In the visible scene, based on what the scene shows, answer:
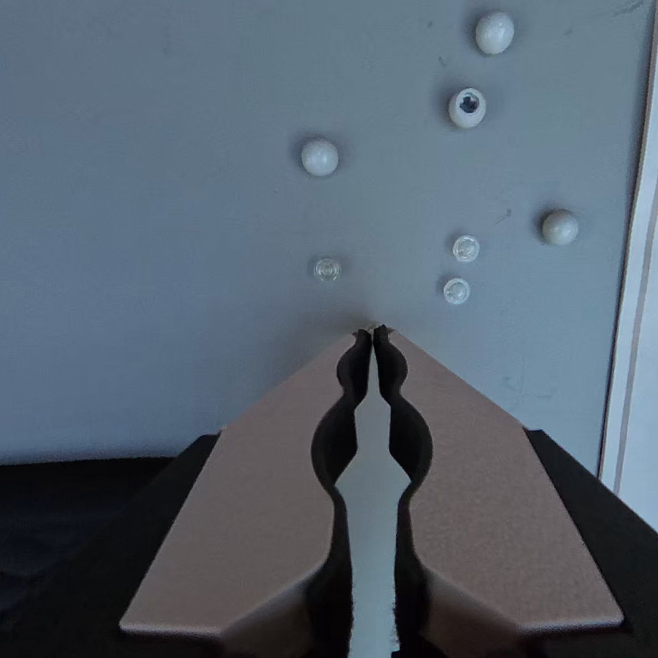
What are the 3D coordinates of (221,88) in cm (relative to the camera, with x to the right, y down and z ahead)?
(-2.8, -6.4, 15.4)

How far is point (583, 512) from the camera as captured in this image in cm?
7.4

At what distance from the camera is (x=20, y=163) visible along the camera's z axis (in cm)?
15.7

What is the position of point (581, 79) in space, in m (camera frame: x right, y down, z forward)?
(0.073, -0.070, 0.151)

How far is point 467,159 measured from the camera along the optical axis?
15.4cm

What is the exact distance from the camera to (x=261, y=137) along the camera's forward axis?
15.5 cm

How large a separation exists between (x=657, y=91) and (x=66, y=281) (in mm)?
178

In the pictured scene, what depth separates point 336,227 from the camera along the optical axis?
0.516ft

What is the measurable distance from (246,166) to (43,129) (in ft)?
0.178

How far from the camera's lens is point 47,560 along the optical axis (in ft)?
0.493

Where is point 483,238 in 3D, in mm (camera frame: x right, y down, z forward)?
(48, -26, 157)

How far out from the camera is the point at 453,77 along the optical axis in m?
0.152

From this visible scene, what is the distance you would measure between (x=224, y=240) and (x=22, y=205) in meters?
0.055

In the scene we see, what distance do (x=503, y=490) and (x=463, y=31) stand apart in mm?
129

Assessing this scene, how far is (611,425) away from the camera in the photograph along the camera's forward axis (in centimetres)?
16.1

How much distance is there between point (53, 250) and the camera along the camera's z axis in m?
0.160
